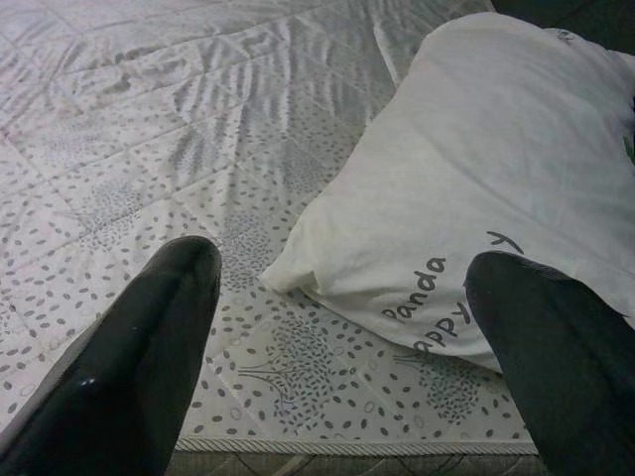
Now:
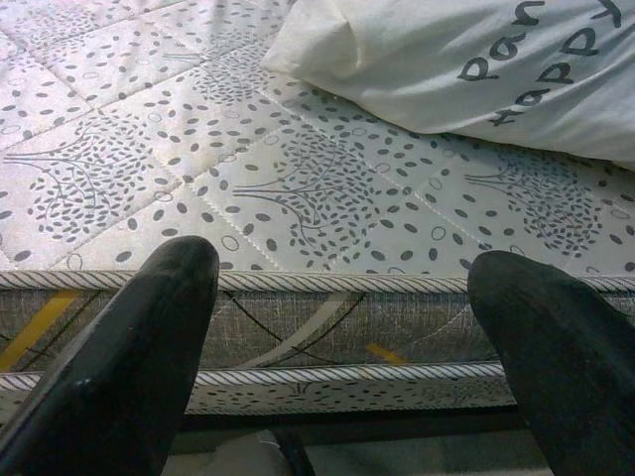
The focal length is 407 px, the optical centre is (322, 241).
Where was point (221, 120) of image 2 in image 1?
[231, 306]
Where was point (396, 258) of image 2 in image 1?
[340, 426]
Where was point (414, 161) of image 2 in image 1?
[360, 344]
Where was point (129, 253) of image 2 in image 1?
hidden
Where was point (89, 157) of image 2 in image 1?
hidden
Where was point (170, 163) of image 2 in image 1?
hidden
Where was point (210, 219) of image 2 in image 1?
[223, 394]
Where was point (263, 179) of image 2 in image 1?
[258, 362]
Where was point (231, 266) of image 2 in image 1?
[235, 431]
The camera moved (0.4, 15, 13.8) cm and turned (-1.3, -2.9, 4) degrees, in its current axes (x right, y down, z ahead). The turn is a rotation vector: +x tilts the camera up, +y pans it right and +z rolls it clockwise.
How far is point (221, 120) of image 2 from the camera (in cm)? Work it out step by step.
Match in image 1: (231, 306)
Lens distortion: small
With the camera's turn undone = (231, 306) rotated by (1.3, 2.9, -4) degrees = (257, 301)
Shift in y = 301 - 120 = 181 px
Pixels from centre = 301 - 241 = 60 px
Depth = (focal length × move down - pixels from centre × move ahead) / shift = (407 × 15 - 60 × 13.8) / 181 = (6105 - 828) / 181 = 5277 / 181 = 29.2 cm
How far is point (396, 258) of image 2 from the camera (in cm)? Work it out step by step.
Match in image 1: (340, 426)
Lens distortion: small
With the camera's turn undone = (340, 426) rotated by (1.3, 2.9, -4) degrees = (373, 413)
Shift in y = 413 - 258 = 155 px
Pixels from centre = 413 - 241 = 172 px
Depth = (focal length × move down - pixels from centre × move ahead) / shift = (407 × 15 - 172 × 13.8) / 155 = (6105 - 2373.6) / 155 = 3731.4 / 155 = 24.1 cm
